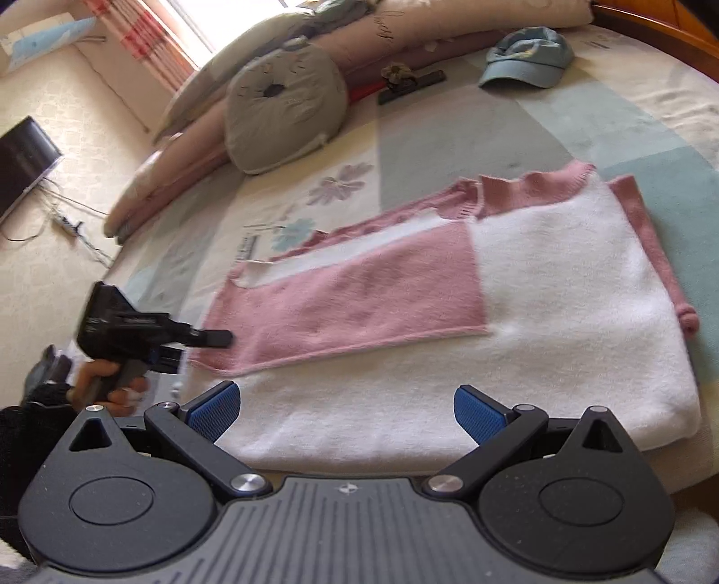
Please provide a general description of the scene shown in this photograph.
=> The photograph shows a bedroom in which a pink and white garment is spread on a bed with a patterned, pastel-coloured cover. Bedding, a round cushion and a cap lie farther back on the bed, and a dark screen is mounted on the wall to the left. A gripper with two jaws occupies the foreground, and a hand holding a similar black device is visible at the left.
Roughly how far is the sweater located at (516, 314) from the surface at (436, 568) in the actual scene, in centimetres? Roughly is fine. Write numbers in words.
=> Twenty centimetres
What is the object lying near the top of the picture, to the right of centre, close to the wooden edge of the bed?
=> A blue-grey cap.
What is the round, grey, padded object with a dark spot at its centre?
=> It appears to be a round cushion.
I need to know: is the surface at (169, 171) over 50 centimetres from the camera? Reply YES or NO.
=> YES
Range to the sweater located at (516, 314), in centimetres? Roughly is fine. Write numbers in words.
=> Twenty-one centimetres
